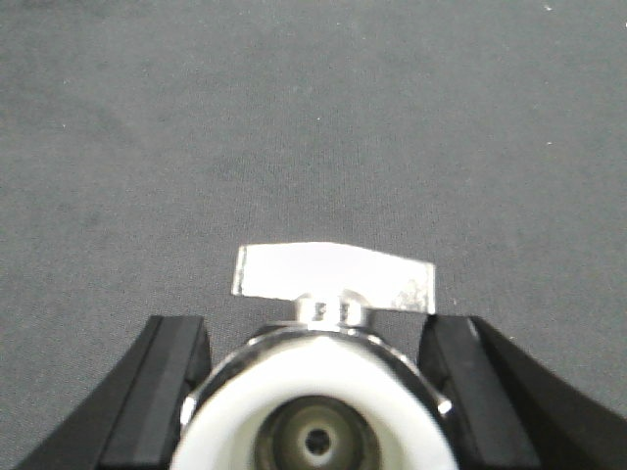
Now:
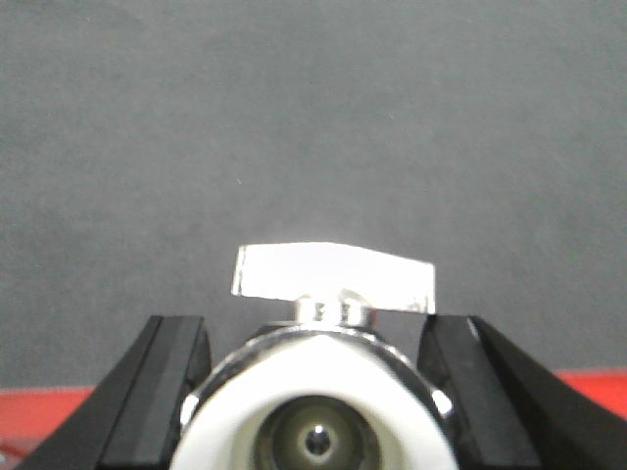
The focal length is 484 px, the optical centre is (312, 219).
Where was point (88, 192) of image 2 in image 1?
[27, 352]
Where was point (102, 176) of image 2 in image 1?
[47, 326]
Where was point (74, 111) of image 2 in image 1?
[25, 219]
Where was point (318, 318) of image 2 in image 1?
moved
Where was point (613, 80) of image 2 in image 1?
out of view
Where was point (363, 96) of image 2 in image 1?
[391, 216]
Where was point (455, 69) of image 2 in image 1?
[508, 179]
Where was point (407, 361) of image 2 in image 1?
on the gripper
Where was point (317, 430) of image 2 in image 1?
moved
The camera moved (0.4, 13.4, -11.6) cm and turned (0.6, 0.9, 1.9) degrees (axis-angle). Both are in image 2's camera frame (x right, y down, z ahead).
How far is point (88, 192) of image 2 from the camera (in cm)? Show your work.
In image 1: (27, 352)
Lens distortion: small
Corrected for the turn = (27, 352) rotated by (-0.6, -0.9, -1.9) degrees = (21, 368)
Shift in y = 368 − 192 = 176 px
Pixels from centre = 368 − 219 = 149 px
Depth = (focal length × move down − pixels from centre × move ahead) / shift = (484 × 13.4 − 149 × (-11.6)) / 176 = (6485.6 − (-1728.4)) / 176 = 8214 / 176 = 46.7 cm
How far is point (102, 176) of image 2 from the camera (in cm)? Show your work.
In image 1: (47, 326)
Lens distortion: small
Corrected for the turn = (47, 326) rotated by (-0.6, -0.9, -1.9) degrees = (40, 341)
Shift in y = 341 − 176 = 165 px
Pixels from centre = 341 − 219 = 122 px
Depth = (focal length × move down − pixels from centre × move ahead) / shift = (484 × 13.4 − 122 × (-11.6)) / 165 = (6485.6 − (-1415.2)) / 165 = 7900.8 / 165 = 47.9 cm
